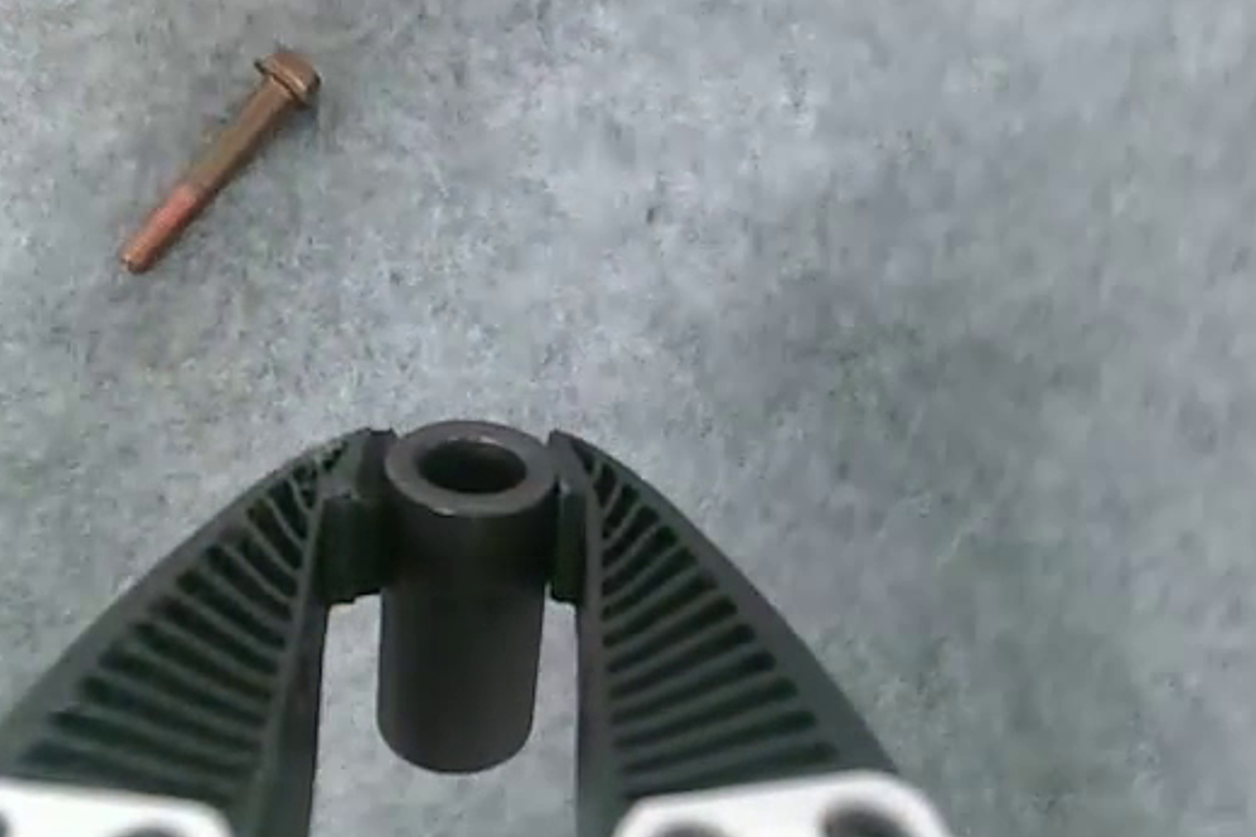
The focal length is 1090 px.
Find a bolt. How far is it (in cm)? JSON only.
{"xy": [289, 85], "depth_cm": 30.2}
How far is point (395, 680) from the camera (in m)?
0.13
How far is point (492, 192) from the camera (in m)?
0.30
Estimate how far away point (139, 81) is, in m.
0.33
